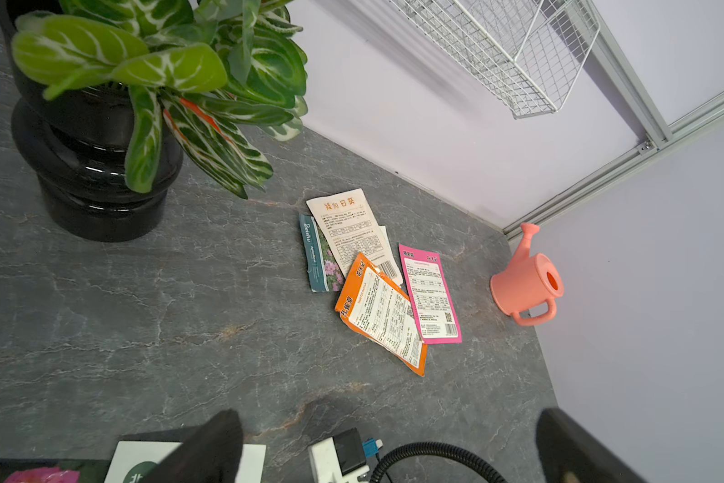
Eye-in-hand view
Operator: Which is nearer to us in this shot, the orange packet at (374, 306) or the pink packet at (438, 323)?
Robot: The orange packet.
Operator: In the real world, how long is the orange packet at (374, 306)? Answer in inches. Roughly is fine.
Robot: 7 in.
